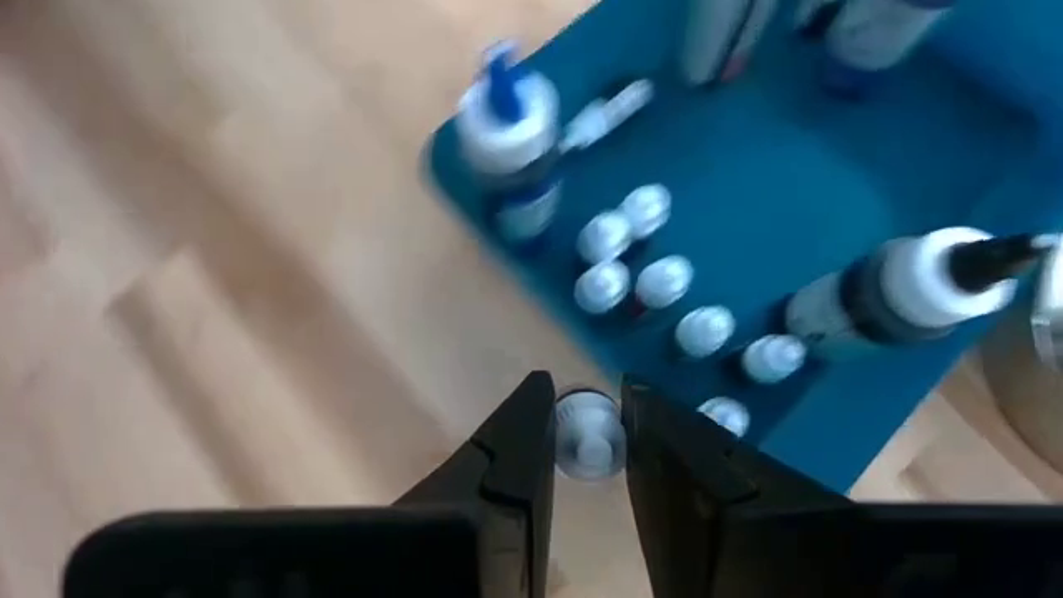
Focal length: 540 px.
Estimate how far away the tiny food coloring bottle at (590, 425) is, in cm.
10.7
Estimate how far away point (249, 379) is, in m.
0.245
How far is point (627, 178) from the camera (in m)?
0.267
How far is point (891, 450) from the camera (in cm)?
23.6
